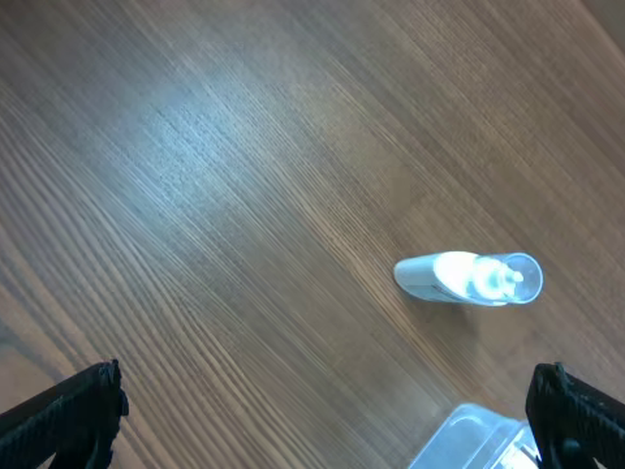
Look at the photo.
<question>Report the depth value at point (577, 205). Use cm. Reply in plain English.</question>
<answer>The range from the camera to point (577, 205) is 40.9 cm.</answer>
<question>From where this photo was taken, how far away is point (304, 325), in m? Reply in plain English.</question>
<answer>From where the picture was taken, point (304, 325) is about 0.355 m away.</answer>
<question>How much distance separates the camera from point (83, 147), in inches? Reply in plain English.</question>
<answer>Seen from the camera, point (83, 147) lies at a depth of 13.6 in.</answer>
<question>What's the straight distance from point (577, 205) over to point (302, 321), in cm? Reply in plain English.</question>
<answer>The direct distance between point (577, 205) and point (302, 321) works out to 29.5 cm.</answer>
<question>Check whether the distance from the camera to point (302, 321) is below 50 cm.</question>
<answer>Yep.</answer>
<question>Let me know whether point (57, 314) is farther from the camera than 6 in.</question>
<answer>Yep.</answer>
